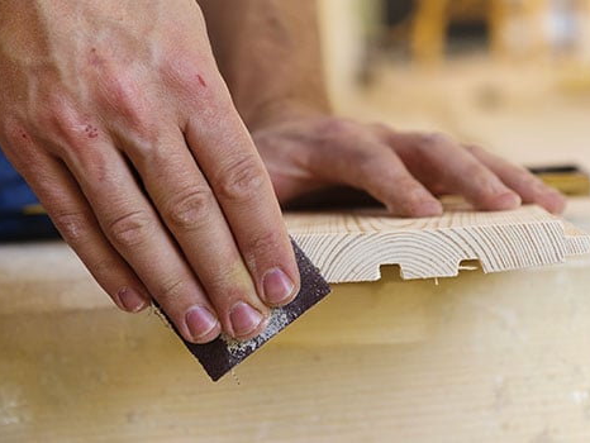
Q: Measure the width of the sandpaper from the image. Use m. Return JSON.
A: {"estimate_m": 0.060}
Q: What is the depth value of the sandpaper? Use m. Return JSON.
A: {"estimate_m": 0.626}
